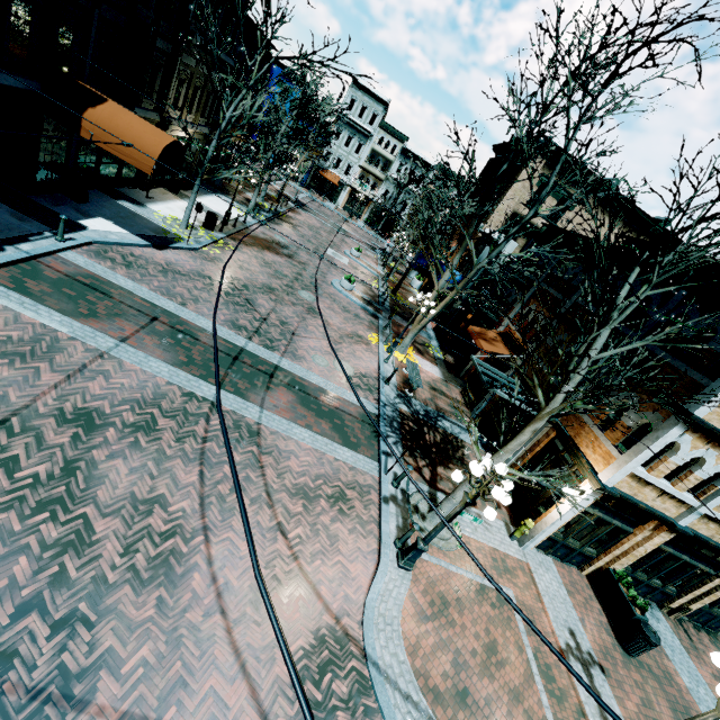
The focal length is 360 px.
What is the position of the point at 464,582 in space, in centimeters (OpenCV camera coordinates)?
(267, 571, 925)

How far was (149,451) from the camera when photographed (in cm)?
771

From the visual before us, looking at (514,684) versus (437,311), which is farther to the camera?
(437,311)

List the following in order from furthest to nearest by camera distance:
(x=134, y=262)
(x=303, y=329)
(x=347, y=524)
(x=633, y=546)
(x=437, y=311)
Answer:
(x=437, y=311) > (x=303, y=329) > (x=134, y=262) > (x=633, y=546) > (x=347, y=524)

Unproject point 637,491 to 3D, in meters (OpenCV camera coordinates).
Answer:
(7.98, 3.77, 10.36)

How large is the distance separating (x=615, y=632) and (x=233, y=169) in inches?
898

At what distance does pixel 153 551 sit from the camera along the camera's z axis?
6309 mm

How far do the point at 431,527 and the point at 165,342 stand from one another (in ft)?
30.8

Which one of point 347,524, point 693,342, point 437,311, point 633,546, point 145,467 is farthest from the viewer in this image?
point 437,311

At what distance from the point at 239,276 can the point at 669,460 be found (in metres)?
17.2

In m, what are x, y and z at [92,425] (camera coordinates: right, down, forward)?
(-5.58, 1.38, 7.52)

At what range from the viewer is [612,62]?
1307cm

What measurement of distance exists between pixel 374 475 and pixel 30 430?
807 cm

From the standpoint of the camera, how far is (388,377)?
1566cm

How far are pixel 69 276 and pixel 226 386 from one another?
19.1 feet

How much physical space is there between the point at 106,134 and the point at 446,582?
16543mm

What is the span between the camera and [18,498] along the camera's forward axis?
591cm

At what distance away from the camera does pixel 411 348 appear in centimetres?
2095

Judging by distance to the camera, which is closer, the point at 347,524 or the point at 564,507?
the point at 347,524

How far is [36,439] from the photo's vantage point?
6.76 metres

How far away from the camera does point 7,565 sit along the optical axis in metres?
5.23

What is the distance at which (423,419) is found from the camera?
1497 cm

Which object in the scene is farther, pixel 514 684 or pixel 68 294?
pixel 68 294
